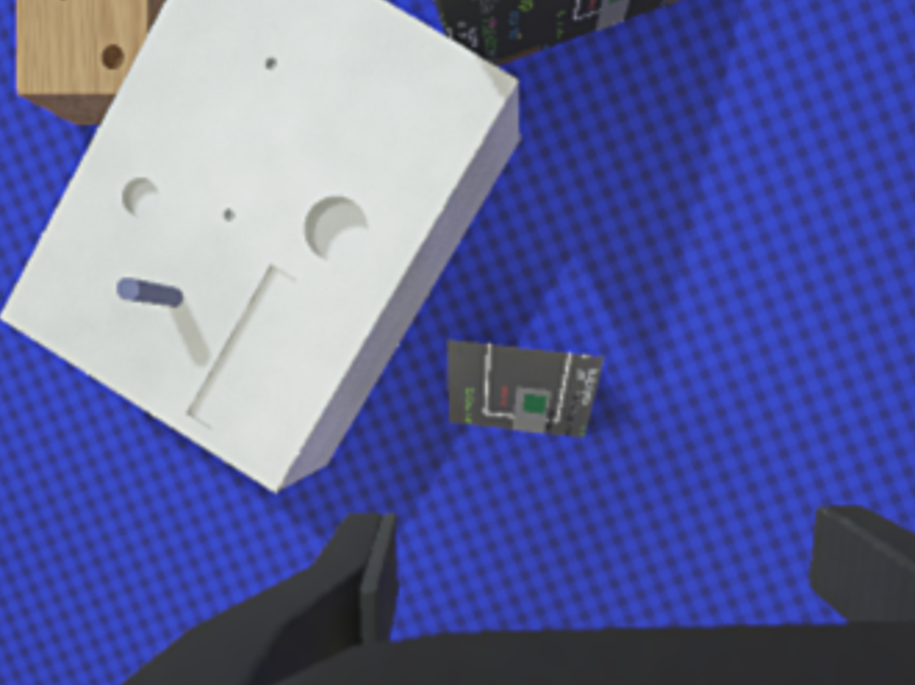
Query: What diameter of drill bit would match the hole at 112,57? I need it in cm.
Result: 1
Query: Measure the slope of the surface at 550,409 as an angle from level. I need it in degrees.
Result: 44
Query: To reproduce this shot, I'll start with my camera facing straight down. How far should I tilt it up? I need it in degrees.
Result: 6
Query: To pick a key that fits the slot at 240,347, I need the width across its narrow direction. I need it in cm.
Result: 1
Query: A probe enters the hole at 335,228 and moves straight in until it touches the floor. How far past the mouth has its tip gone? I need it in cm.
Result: 1
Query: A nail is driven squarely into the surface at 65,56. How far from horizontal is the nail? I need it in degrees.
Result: 90
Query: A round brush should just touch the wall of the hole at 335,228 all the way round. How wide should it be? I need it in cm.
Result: 2
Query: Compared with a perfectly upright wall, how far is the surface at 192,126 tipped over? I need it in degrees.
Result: 90
